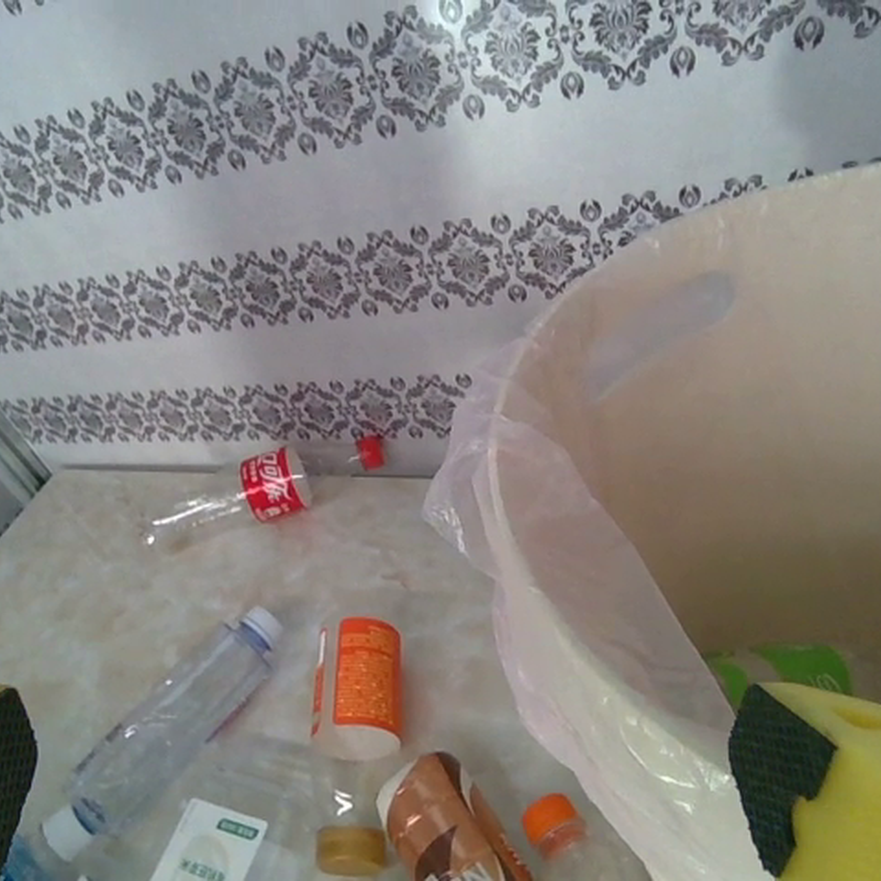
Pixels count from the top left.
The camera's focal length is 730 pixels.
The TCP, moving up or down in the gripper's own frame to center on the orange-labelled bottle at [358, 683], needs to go 26 centimetres down.
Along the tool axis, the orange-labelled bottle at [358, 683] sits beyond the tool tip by 28 centimetres.
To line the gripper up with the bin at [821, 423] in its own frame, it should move 21 centimetres to the right and 6 centimetres down.
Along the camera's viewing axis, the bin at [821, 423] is 34 centimetres out.
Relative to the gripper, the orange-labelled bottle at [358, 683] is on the left.
